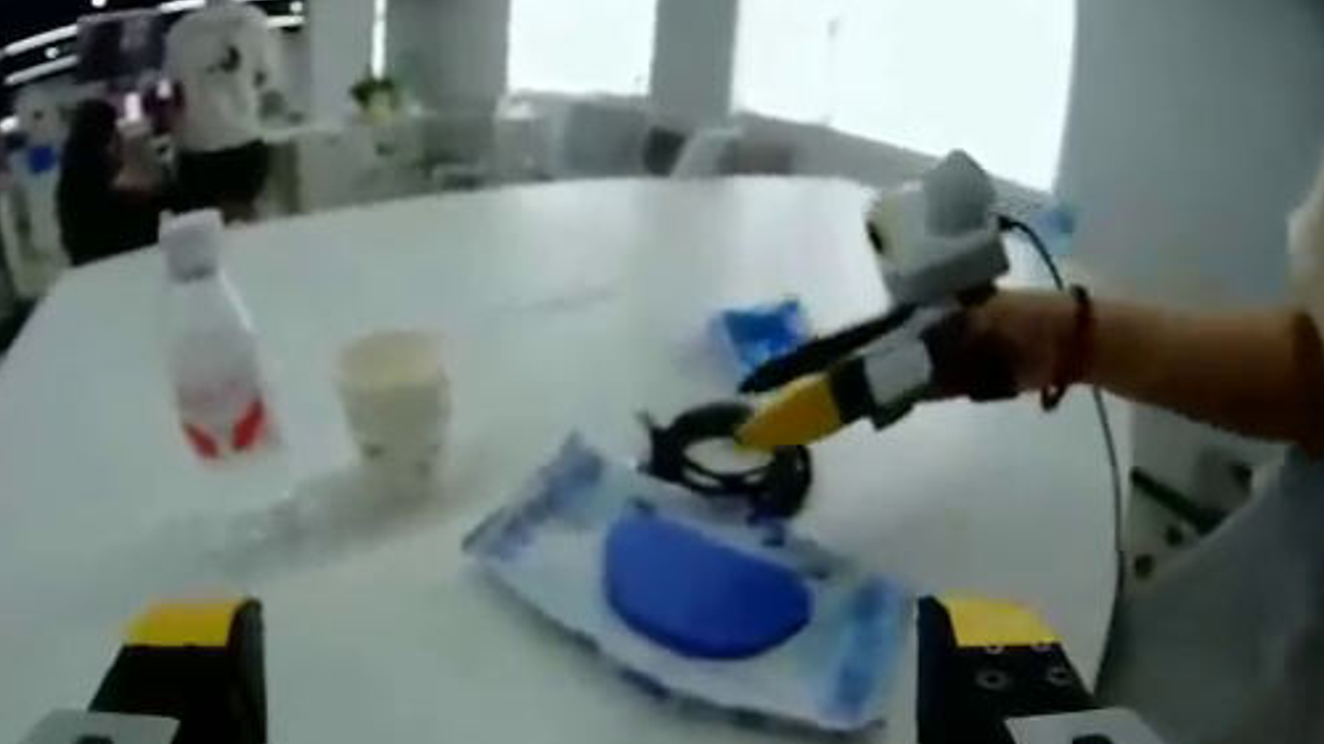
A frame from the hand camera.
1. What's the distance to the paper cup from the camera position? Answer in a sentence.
It's 29.9 centimeters away.
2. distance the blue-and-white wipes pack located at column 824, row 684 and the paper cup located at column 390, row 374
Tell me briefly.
roughly 27.0 centimeters
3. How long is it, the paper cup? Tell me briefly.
Best guess, 9.1 centimeters.
